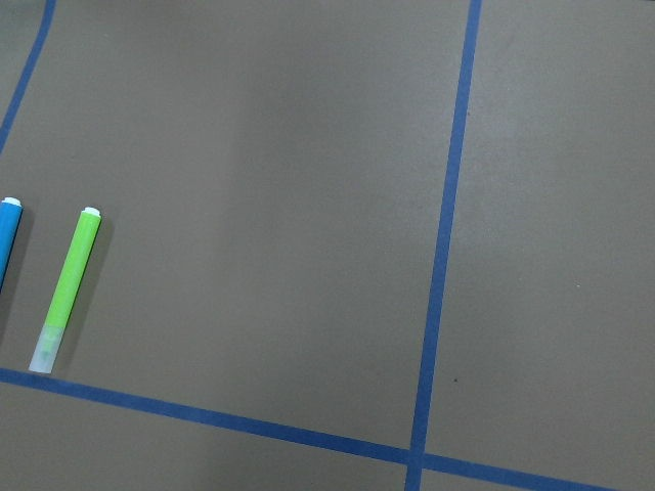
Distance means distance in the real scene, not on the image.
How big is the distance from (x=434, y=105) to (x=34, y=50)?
0.382m

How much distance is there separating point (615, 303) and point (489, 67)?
0.714ft

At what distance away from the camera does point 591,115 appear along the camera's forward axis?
387 mm

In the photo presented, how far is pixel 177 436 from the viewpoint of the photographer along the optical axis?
344mm

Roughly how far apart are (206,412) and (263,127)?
236 millimetres

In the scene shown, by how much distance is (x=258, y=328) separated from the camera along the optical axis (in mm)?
361

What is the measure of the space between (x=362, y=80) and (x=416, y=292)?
19.1cm

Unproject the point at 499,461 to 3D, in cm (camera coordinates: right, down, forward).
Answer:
(11.8, 14.9, 32.2)

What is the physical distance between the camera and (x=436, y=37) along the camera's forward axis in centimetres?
41.9

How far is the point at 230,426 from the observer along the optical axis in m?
0.343

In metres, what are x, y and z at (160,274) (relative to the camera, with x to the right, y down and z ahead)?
(-0.134, 0.025, 0.379)

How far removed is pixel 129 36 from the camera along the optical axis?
0.447 metres

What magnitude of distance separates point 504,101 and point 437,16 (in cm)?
10.2

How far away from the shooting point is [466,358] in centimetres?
34.2

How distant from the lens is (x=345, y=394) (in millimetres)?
342

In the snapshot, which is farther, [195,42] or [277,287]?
[195,42]

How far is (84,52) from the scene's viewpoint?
1.462 ft

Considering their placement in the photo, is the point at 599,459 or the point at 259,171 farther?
the point at 259,171

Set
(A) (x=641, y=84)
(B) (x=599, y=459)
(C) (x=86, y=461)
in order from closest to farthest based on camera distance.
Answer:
1. (B) (x=599, y=459)
2. (C) (x=86, y=461)
3. (A) (x=641, y=84)

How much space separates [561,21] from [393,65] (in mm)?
152

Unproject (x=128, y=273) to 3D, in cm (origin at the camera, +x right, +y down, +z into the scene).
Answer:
(-16.1, 2.4, 38.1)

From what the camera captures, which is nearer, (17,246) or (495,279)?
(495,279)

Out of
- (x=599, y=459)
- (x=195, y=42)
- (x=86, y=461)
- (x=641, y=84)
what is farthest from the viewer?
(x=195, y=42)
